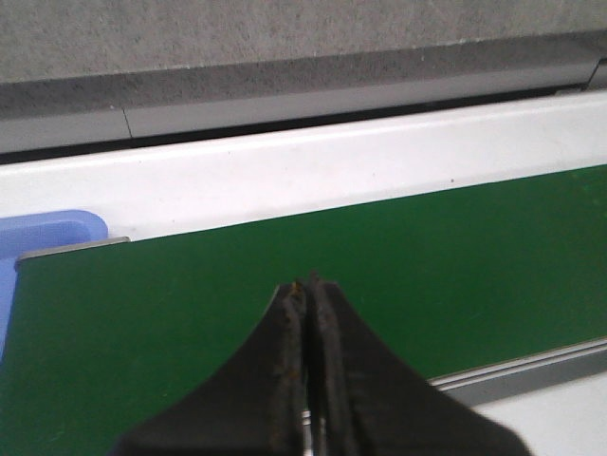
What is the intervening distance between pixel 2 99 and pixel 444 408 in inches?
19.31

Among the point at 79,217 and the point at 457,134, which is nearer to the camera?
the point at 79,217

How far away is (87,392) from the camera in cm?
27.4

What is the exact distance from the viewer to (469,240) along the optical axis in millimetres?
354

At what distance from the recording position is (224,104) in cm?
49.9

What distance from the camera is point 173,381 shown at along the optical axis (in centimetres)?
28.0

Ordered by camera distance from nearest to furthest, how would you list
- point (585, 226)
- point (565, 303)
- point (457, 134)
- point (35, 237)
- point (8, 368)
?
point (8, 368) < point (565, 303) < point (585, 226) < point (35, 237) < point (457, 134)

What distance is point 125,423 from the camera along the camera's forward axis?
10.38 inches

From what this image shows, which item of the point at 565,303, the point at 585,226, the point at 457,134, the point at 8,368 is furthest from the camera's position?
the point at 457,134

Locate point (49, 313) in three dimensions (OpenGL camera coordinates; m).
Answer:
(-0.166, -0.069, -0.306)

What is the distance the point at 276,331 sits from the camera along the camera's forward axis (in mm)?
92

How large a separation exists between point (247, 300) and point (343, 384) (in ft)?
0.830

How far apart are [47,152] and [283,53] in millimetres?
267

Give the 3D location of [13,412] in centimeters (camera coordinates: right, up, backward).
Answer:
(-16.5, -11.7, -26.5)

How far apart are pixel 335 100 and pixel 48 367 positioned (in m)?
0.383

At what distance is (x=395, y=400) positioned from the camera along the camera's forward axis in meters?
0.066

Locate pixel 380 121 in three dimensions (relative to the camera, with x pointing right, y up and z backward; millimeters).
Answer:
(89, 100, -544)

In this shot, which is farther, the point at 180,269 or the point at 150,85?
the point at 150,85

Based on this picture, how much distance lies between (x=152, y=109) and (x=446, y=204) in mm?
306

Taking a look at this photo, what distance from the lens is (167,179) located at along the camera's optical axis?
479mm

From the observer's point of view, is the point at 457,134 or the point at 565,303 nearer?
the point at 565,303

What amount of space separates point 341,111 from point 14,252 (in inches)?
14.20

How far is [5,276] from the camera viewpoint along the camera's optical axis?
39.2cm
